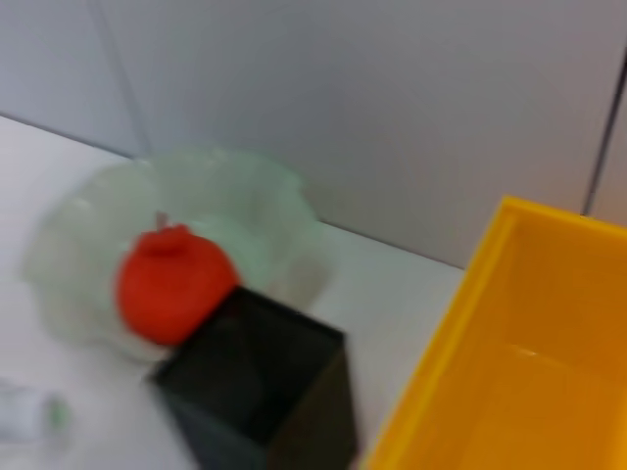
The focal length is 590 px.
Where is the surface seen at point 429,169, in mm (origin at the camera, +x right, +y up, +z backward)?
(77, 47, -418)

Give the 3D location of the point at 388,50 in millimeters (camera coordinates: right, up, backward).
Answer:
(43, 116, -373)

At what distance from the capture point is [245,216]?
0.505 meters

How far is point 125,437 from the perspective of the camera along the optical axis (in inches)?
15.04

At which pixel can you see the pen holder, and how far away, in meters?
[265, 393], 0.381 meters

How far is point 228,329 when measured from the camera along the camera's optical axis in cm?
32.3

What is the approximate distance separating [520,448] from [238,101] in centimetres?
32.0

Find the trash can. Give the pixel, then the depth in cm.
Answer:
(509, 393), 38.2 cm

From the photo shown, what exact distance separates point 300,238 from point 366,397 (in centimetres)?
12.3

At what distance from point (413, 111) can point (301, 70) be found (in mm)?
87

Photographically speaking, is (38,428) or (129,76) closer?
(38,428)

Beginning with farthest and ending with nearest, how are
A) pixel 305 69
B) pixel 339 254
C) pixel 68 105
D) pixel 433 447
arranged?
pixel 68 105, pixel 339 254, pixel 305 69, pixel 433 447

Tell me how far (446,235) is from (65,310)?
280 millimetres

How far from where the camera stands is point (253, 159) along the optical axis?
0.492 metres

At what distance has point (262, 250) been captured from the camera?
0.486 m

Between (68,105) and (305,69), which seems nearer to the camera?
(305,69)

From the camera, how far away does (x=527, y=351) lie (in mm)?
402

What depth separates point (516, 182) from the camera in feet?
1.271

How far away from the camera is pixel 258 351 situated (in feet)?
1.140
